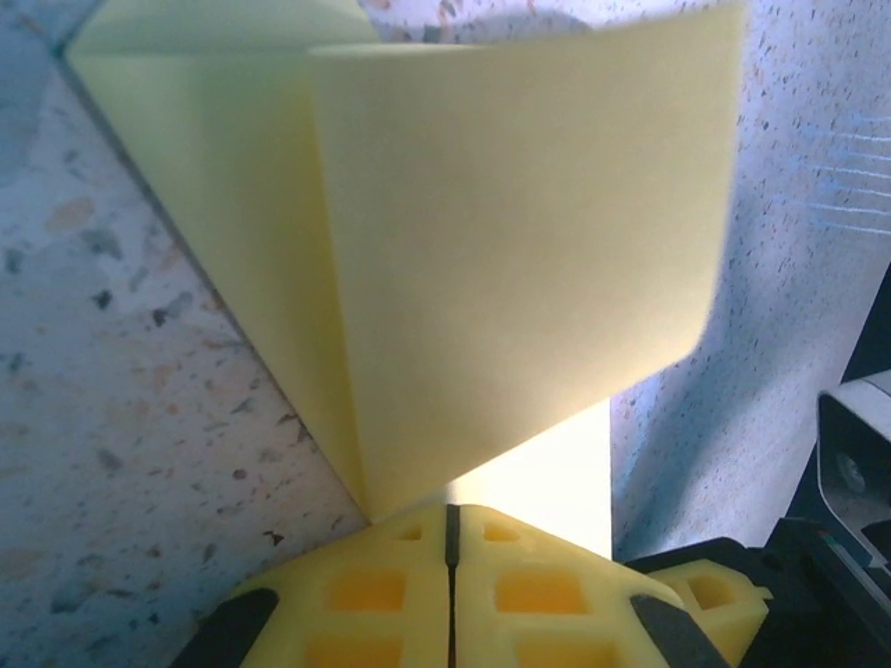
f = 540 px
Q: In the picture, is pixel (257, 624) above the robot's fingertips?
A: No.
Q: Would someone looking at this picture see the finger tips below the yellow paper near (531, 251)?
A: Yes.
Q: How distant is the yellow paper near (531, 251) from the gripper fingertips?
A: Around 4.9 cm.
